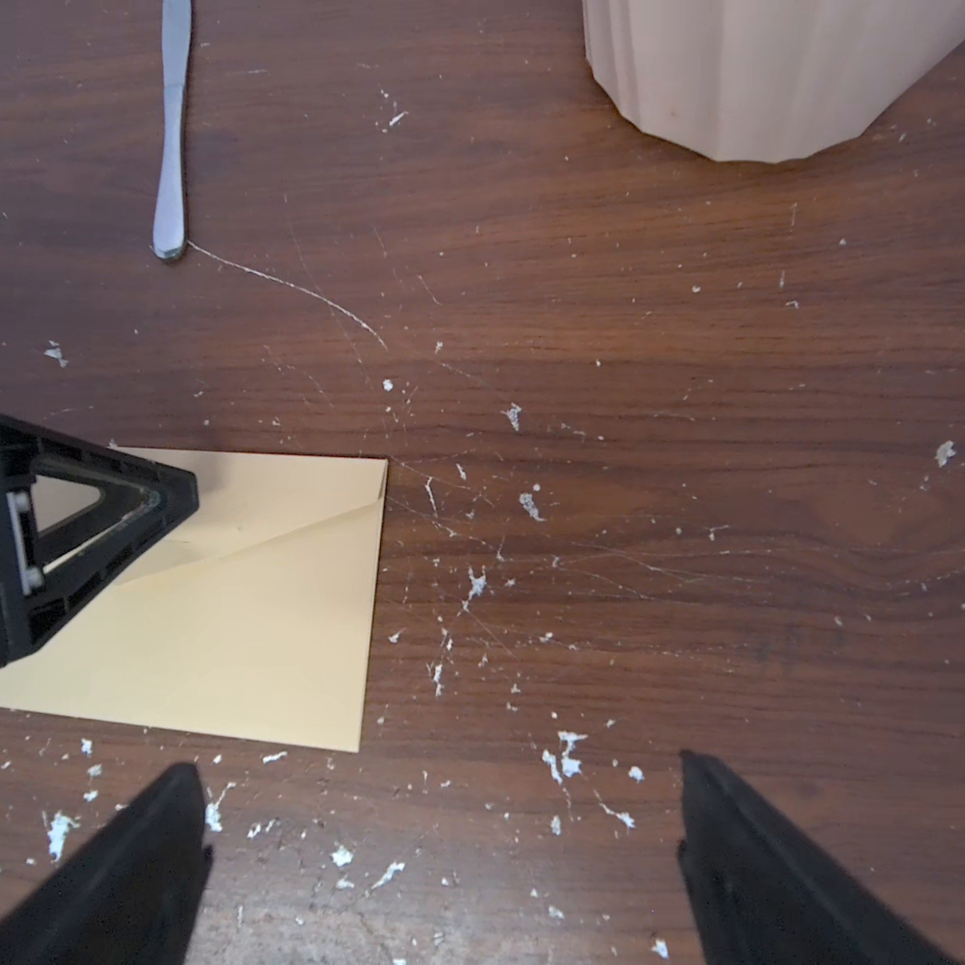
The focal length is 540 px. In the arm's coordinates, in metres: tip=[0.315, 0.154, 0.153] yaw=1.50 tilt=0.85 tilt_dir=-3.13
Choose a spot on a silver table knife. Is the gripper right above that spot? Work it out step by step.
Silver table knife: at (174, 166)
Where the gripper would land: (446, 751)
Offset right in the picture ≈ -0.159 m
Offset up in the picture ≈ 0.300 m
Picture right, in the arm's axes = (cos(yaw), sin(yaw)) = (cos(1.50), sin(1.50)) = (0.071, 0.997)
Picture up, in the arm's axes = (-sin(yaw), cos(yaw)) = (-0.997, 0.071)
Move = offset right × picture right + offset up × picture up = -0.159 × (0.071, 0.997) + 0.300 × (-0.997, 0.071) = (-0.310, -0.137) m
New position = tip + move = (0.315, 0.154) + (-0.310, -0.137) = (0.005, 0.017) m
Distance to move = √((-0.310)² + (-0.137)²) = 0.339 m
Lined up (within 0.02 m)? 0.339 ≥ 0.02, so no
